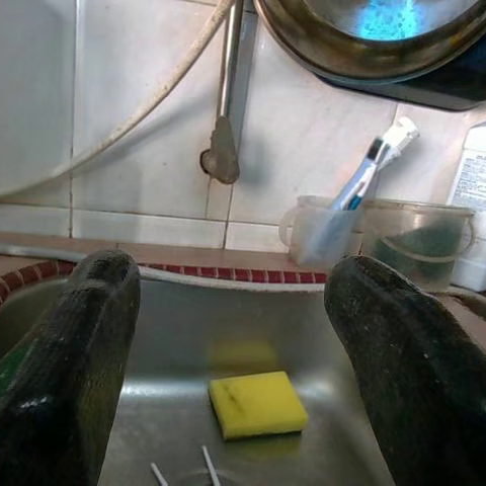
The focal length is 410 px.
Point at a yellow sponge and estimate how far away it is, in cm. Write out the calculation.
Location: (253, 404)
Edge pixels: (216, 410), (299, 399)
Size in the image = √((299 − 216)² + (410 − 399)²) = 84 px
True size ≈ 9.7 cm
Depth = focal length × true size / size in the image = 410 × 9.7 / 84 = 47.3 cm
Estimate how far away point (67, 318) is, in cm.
6.9
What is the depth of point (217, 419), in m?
0.456
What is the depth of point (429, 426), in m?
0.063
